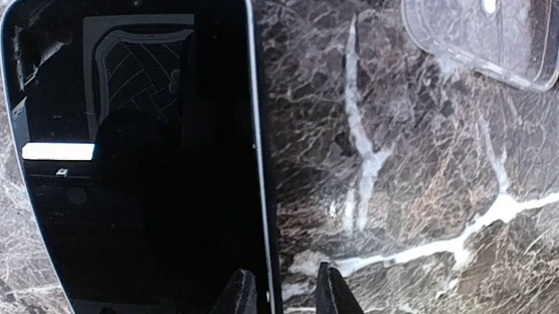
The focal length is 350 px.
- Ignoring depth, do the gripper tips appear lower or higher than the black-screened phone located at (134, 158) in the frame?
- lower
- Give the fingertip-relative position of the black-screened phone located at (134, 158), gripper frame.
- 4.6 centimeters left / 3.2 centimeters up / 1.8 centimeters forward
